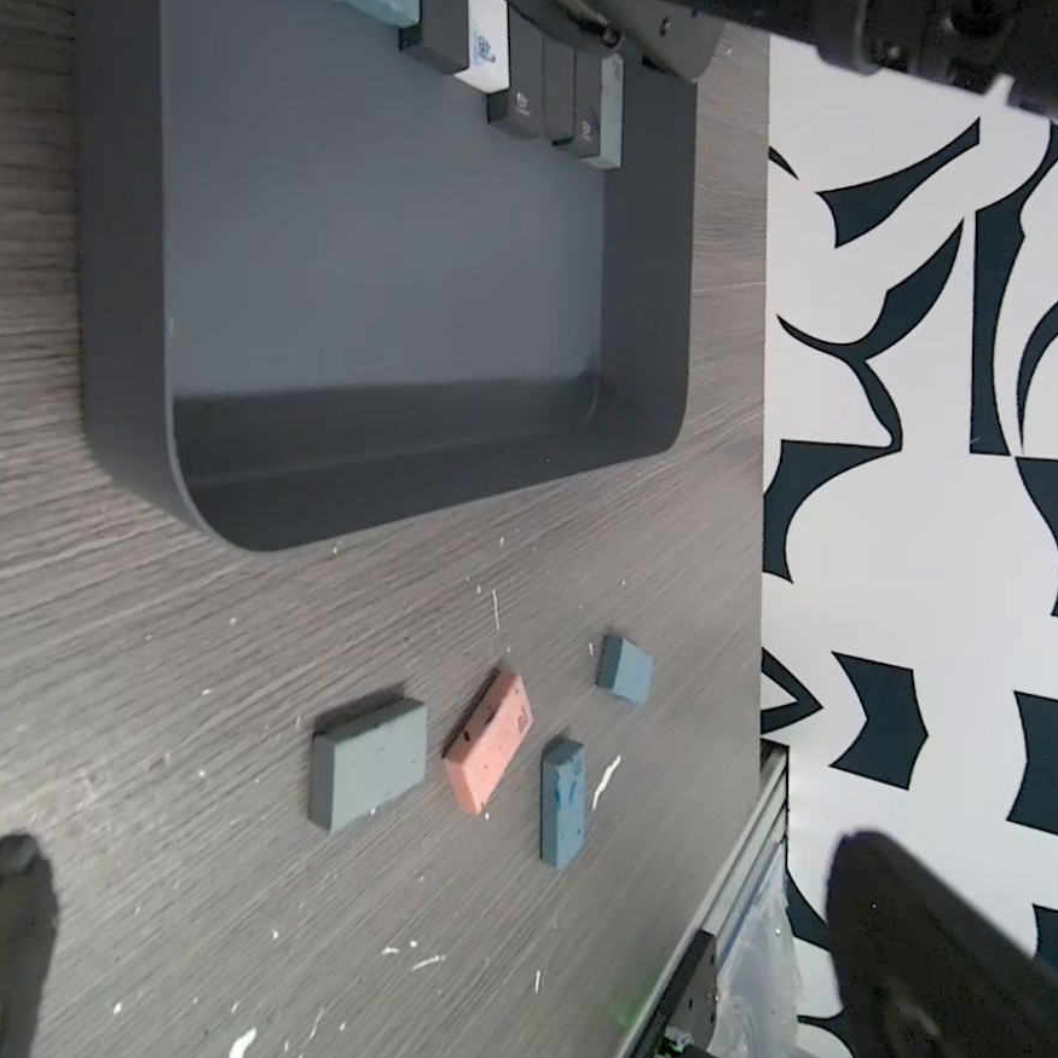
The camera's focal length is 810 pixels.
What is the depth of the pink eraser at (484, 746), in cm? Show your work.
Real span ≈ 4.8 cm
Edges: (455, 795), (523, 685)
Span in pixels = √((523 - 455)² + (795 - 685)²) = 129 px
Depth = focal length · real span / span in pixels = 810 · 4.8 / 129 = 30.1 cm
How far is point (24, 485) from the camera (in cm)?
16.8
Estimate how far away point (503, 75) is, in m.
0.282
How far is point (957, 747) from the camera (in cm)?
64.6
